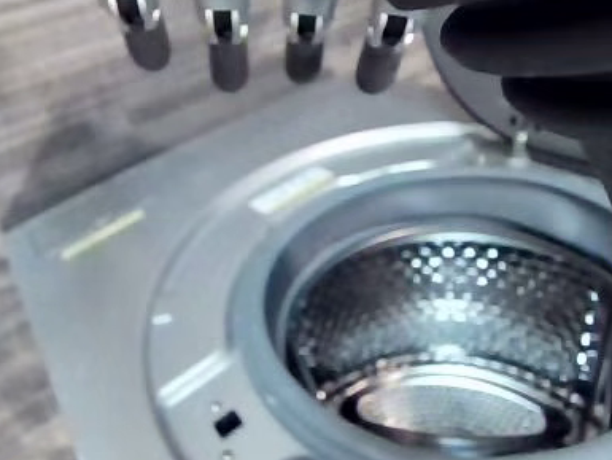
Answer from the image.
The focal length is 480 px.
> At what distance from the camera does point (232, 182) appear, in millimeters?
510 mm
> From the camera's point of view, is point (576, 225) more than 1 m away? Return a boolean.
False
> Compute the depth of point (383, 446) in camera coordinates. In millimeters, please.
262 mm
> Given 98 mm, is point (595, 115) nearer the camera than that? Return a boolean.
True
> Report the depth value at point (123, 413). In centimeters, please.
30.7 cm
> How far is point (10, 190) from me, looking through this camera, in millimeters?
534 mm
